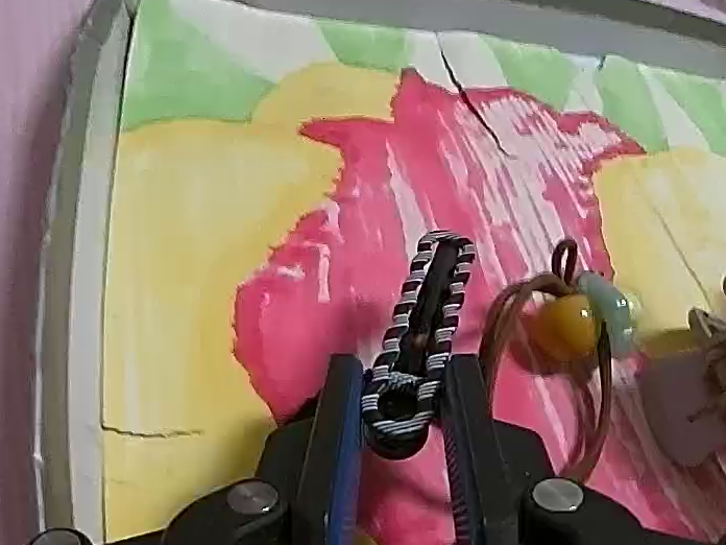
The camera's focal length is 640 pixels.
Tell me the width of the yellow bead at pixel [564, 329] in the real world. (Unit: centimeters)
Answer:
1.7 centimetres
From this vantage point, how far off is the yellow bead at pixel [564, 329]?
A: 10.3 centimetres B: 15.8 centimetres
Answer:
B
